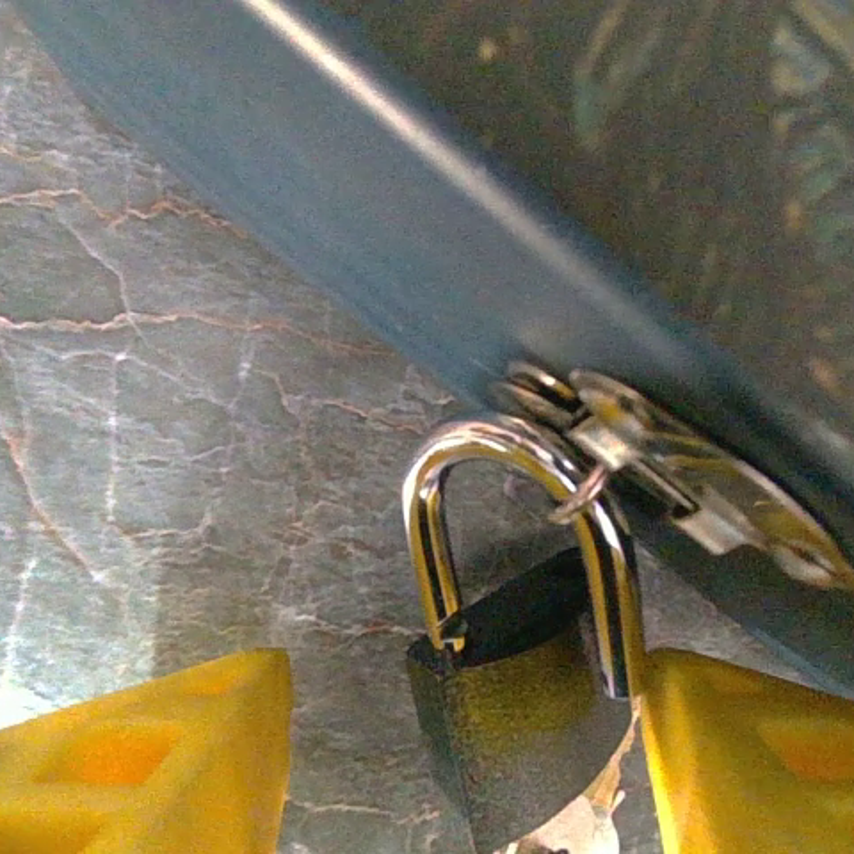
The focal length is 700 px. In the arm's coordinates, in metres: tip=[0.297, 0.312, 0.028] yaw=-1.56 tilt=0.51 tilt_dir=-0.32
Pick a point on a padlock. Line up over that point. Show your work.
Padlock: at (515, 721)
Spot straight below the gripper: (470, 682)
Gap right in the picture ≈ 0.002 m
Gap up in the picture ≈ 0.000 m
Picture right, in the arm's axes = (cos(yaw), sin(yaw)) = (cos(-1.56), sin(-1.56)) = (0.011, -1.000)
Picture up, in the arm's axes = (-sin(yaw), cos(yaw)) = (1.000, 0.011)
Move = gap right × picture right + gap up × picture up = 0.002 × (0.011, -1.000) + 0.000 × (1.000, 0.011) = (0.000, -0.002) m
New position = tip + move = (0.297, 0.312) + (0.000, -0.002) = (0.297, 0.310) m
Length of the move = √(0.000² + (-0.002)²) = 0.002 m
Already lined up (within 0.02 m)? 0.002 < 0.02, so yes
